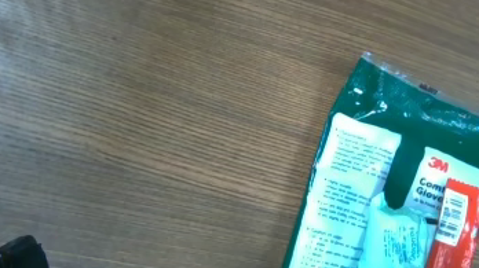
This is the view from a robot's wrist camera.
**Question:** Up or down in the image: which way must the package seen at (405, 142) move to reach the long red packet?
**Answer:** down

**Question:** In this photo, is the long red packet on the left or the right side of the gripper?
**Answer:** right

**Question:** Would the fingers be to the left of the package in this picture?
**Answer:** yes

